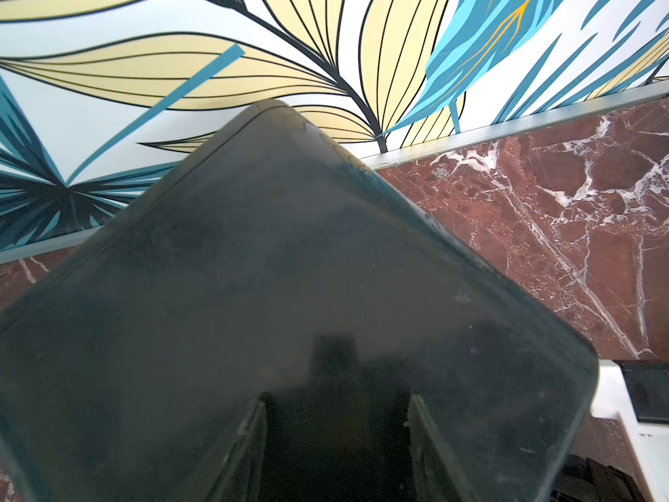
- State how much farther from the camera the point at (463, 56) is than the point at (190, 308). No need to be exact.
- 0.18 m
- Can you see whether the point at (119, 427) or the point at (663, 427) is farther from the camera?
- the point at (663, 427)
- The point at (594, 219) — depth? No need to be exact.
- 0.34 m
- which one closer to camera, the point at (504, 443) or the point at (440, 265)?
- the point at (504, 443)
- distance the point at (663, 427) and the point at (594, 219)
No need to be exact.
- 0.25 m
